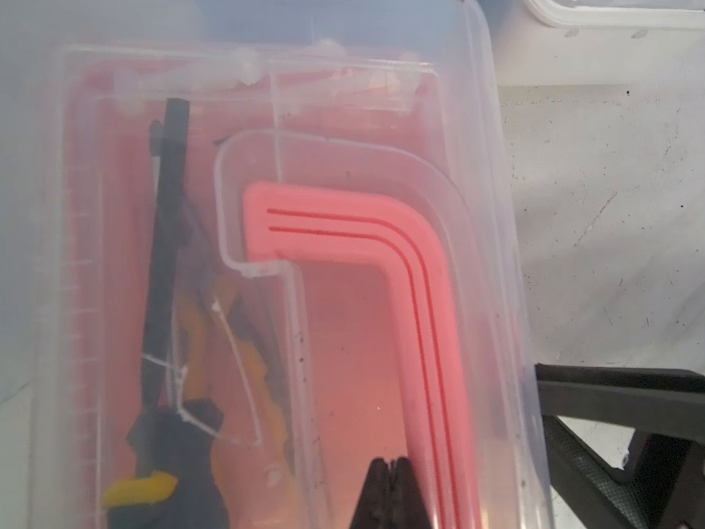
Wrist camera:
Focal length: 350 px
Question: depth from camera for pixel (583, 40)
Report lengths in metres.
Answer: 0.204 metres

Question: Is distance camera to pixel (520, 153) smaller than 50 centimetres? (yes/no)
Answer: yes

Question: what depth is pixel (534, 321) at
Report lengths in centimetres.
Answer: 22.4 centimetres

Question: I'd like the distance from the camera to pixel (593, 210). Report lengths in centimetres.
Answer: 23.9 centimetres

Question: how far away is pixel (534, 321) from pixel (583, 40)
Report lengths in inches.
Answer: 6.6 inches

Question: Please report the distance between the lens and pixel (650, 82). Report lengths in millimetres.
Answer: 260 millimetres

